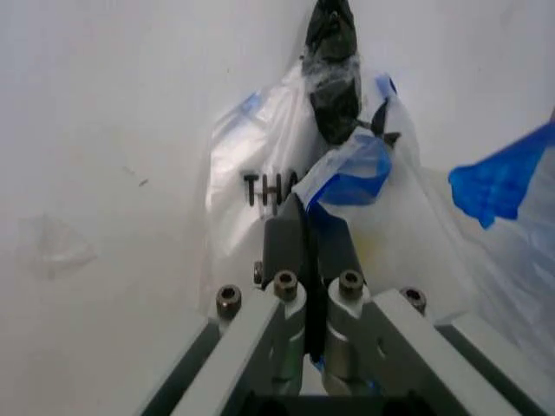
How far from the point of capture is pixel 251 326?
7.3 centimetres

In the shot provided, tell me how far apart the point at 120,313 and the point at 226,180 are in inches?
8.71

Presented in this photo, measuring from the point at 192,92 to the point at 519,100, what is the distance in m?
0.572

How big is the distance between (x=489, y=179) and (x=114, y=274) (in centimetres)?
42.4

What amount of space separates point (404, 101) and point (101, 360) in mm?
543

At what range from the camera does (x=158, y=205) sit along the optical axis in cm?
36.8

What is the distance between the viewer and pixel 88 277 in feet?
1.210

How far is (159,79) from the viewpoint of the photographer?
0.321 meters

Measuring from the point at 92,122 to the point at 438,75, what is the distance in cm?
48.4

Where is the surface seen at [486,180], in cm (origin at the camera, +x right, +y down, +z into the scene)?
(16.1, -1.6, 21.4)

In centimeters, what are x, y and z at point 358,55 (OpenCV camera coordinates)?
(10.3, -14.5, 35.2)

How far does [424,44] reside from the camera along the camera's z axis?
411 millimetres

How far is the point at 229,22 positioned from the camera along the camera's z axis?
1.067ft

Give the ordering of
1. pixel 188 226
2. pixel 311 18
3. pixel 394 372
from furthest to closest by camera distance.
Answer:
pixel 188 226
pixel 311 18
pixel 394 372

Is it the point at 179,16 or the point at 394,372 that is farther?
the point at 179,16

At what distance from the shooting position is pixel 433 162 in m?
0.487

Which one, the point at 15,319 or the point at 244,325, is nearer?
the point at 244,325

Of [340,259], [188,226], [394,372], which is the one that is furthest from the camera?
[188,226]

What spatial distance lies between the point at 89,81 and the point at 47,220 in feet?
0.455

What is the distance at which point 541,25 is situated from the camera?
1.532 feet

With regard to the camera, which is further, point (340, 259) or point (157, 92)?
point (157, 92)

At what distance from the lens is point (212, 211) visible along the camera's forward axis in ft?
1.123

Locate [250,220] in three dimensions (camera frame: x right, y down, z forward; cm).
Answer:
(-3.2, 1.0, 34.4)
